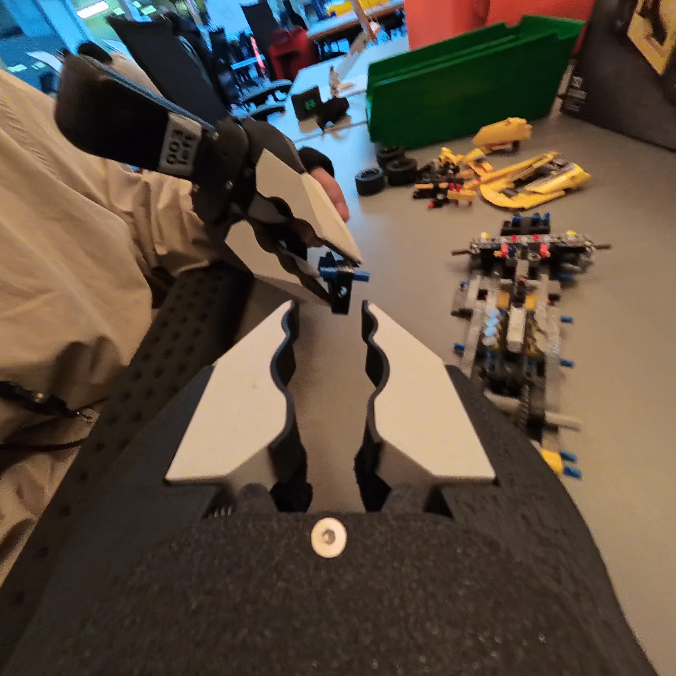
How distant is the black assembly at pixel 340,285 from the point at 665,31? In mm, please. 477
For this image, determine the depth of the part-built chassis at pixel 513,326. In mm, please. 180
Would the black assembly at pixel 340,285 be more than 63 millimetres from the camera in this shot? yes
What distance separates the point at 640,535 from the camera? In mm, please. 142
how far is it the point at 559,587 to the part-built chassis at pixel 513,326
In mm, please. 157
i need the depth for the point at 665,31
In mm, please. 310
